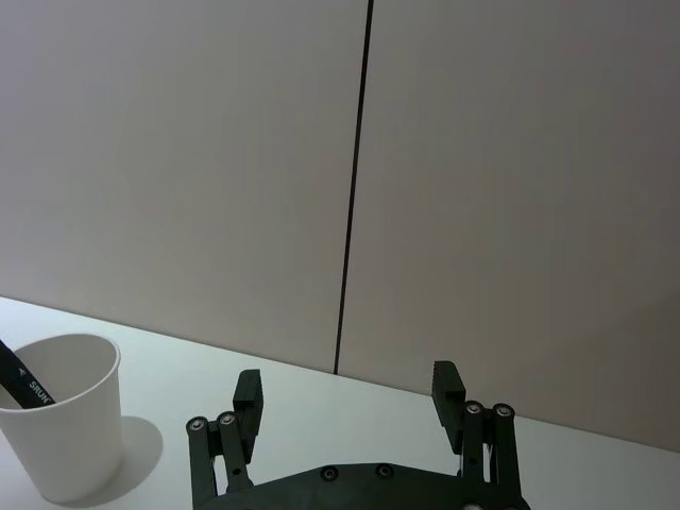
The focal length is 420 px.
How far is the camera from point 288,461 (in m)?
0.386

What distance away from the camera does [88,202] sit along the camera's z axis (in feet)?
1.589

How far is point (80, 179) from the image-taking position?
0.474m

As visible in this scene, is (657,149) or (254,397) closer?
(254,397)

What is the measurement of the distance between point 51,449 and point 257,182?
0.895 ft

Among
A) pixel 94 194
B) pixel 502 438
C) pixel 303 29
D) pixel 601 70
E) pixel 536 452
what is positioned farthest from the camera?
pixel 94 194

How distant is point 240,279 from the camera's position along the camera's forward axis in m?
0.471

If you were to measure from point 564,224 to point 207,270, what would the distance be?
366 millimetres

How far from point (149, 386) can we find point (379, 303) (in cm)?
27.1

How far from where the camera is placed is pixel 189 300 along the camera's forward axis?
0.505 meters

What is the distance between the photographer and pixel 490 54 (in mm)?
316

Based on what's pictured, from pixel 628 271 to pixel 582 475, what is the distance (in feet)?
0.652

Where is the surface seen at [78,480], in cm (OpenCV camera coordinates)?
(-20.2, 17.5, 32.2)

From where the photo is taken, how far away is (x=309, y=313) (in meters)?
0.464

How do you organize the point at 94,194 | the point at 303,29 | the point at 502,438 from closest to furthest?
1. the point at 502,438
2. the point at 303,29
3. the point at 94,194

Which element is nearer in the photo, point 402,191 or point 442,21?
point 442,21

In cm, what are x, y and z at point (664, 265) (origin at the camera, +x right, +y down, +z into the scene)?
(26.9, 0.8, 34.2)

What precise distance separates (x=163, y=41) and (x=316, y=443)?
1.329 ft

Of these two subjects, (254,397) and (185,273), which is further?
(185,273)

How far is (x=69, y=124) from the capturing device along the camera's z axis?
446 millimetres

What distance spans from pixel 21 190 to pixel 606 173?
2.034 feet

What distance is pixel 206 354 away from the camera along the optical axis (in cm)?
51.4

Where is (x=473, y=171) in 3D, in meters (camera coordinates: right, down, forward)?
(0.115, -0.071, 0.354)
